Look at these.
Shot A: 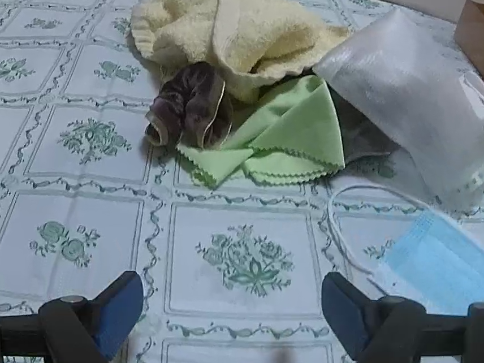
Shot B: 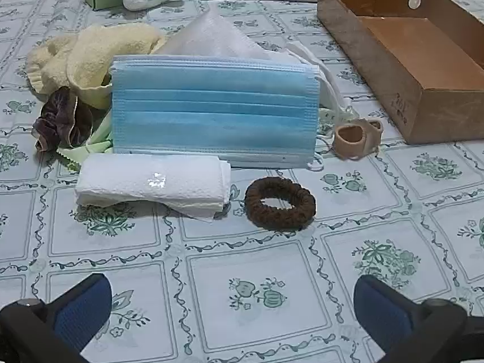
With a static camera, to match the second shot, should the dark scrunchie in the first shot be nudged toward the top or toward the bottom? Toward the bottom.
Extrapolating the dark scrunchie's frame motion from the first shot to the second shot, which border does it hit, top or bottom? Bottom.
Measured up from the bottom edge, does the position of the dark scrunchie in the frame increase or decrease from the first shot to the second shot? Decrease.
